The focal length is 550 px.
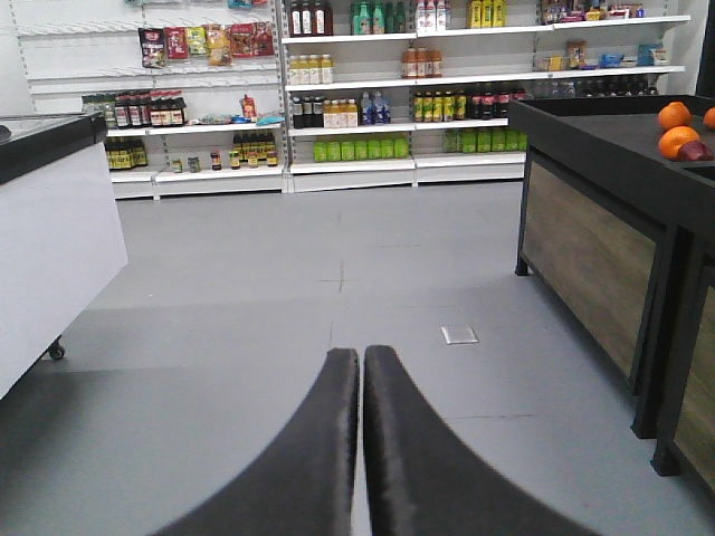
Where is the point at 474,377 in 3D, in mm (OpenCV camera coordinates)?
(376, 406, 1741)

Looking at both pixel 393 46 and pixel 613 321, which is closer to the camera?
pixel 613 321

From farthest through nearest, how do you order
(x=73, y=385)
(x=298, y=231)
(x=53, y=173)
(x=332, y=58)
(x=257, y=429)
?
(x=332, y=58) > (x=298, y=231) > (x=73, y=385) > (x=257, y=429) > (x=53, y=173)

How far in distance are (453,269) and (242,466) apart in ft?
4.616

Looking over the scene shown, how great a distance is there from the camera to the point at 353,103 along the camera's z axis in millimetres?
3817

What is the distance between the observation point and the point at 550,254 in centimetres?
203.9

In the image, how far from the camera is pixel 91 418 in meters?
1.646

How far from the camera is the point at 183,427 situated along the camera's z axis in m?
1.582

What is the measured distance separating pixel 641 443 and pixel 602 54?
11.011 ft

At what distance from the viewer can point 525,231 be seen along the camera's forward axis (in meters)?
2.330

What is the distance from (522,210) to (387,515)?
2.380 metres

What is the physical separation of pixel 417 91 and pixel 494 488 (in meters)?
4.121

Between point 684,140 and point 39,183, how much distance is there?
5.236ft

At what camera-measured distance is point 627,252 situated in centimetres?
146.1

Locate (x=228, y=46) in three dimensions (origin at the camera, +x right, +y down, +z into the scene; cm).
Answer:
(-88.2, -142.3, 388.3)

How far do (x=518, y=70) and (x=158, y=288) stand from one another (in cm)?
296.4

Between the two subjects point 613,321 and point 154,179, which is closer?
point 613,321

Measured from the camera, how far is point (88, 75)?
3.963m

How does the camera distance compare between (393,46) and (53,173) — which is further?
(393,46)

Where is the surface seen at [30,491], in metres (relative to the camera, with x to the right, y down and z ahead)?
(-0.802, 0.603, 1.377)

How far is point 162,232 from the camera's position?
127.79 inches

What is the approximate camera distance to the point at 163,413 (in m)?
1.646

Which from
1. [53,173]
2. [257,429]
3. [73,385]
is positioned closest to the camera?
[53,173]
